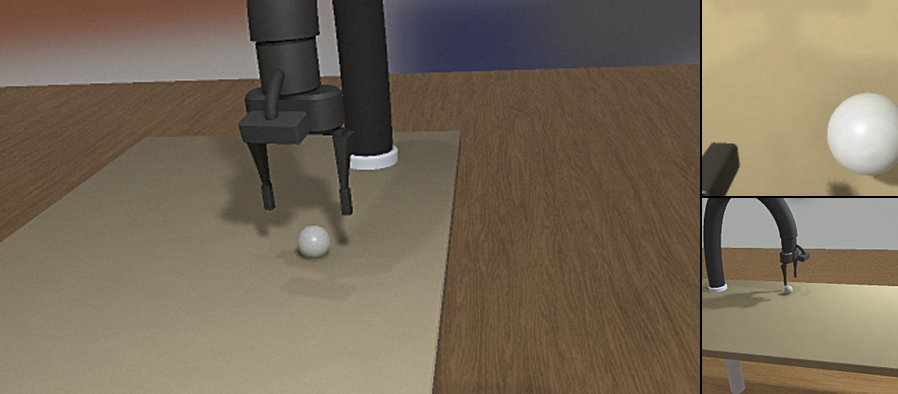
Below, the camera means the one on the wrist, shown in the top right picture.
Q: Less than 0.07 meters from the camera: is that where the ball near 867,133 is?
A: No
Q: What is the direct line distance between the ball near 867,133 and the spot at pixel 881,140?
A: ~0.007 meters
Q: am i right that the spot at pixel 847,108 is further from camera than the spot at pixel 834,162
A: No
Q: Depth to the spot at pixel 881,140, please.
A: ~0.144 meters
